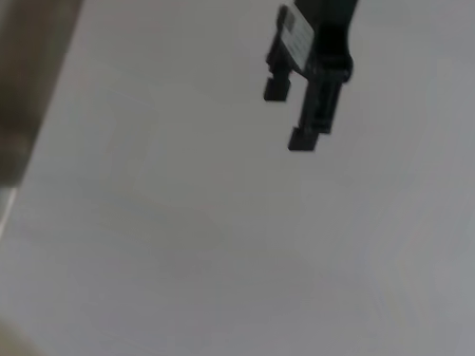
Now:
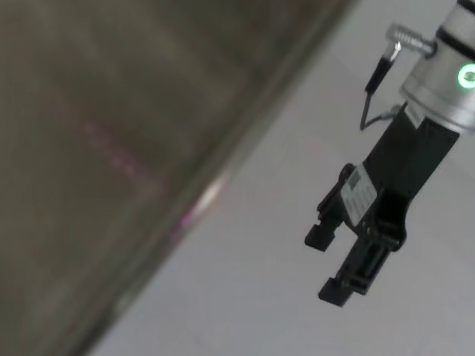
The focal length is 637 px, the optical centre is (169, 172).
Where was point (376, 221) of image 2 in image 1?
[319, 59]
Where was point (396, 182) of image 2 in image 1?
[328, 12]
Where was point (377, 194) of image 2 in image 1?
[314, 31]
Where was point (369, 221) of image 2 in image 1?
[313, 61]
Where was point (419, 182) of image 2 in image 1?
[351, 4]
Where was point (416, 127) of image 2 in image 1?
out of view
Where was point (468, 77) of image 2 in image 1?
out of view
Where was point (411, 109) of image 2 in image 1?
out of view
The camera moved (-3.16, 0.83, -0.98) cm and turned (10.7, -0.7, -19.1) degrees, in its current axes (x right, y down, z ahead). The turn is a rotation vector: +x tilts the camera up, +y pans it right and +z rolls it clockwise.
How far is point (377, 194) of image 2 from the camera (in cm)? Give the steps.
In image 1: (314, 31)
Lens distortion: small
With the camera's turn undone = (314, 31) rotated by (-10.7, 0.7, 19.1) degrees = (338, 205)
Parallax in x = 338 - 377 = -39 px
Pixels from centre = 338 - 169 = 169 px
Depth = (focal length × move right - pixels from centre × move ahead) / parallax = (637 × (-3.16) - 169 × (-0.98)) / (-39) = (-2012.92 - (-165.62)) / (-39) = -1847.3 / (-39) = 47.4 cm
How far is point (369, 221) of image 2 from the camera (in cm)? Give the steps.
In image 1: (313, 61)
Lens distortion: small
With the camera's turn undone = (313, 61) rotated by (-10.7, 0.7, 19.1) degrees = (329, 233)
Parallax in x = 329 - 369 = -40 px
Pixels from centre = 329 - 169 = 160 px
Depth = (focal length × move right - pixels from centre × move ahead) / parallax = (637 × (-3.16) - 160 × (-0.98)) / (-40) = (-2012.92 - (-156.8)) / (-40) = -1856.12 / (-40) = 46.4 cm
